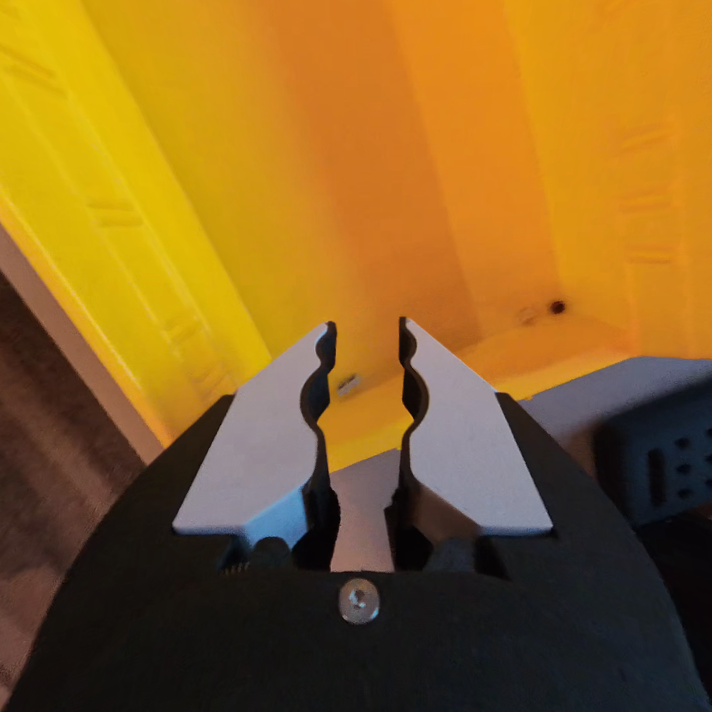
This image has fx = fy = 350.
pixel (706,436) distance to camera: 0.23 m
pixel (676,434) z-depth: 0.23 m
foreground pick, pixel (556,459) vs the yellow bin at (359,117): pixel (556,459)
pixel (274,237) ↔ pixel (497,521) distance: 0.18 m
farther from viewpoint pixel (164,518) vs pixel (82,417): pixel (82,417)
